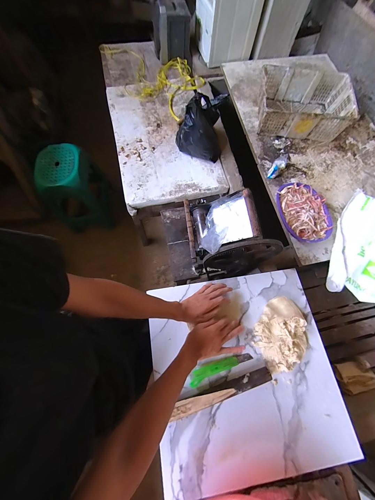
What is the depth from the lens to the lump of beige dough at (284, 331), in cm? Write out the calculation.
Edges: (279, 296), (279, 373)
Real size parallel to the image plane: about 22.2 cm
Size in pixels = 373 - 296 = 77 px
Focal length: about 200 px
Depth = focal length * real size / size in pixels = 200 * 22.2 / 77 = 57.7 cm
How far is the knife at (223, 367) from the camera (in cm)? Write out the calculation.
Edges: (189, 385), (249, 354)
Real size parallel to the image plane: about 18.8 cm
Size in pixels = sqrt((249 - 189)^2 + (385 - 354)^2) = 68 px
Depth = focal length * real size / size in pixels = 200 * 18.8 / 68 = 55.3 cm
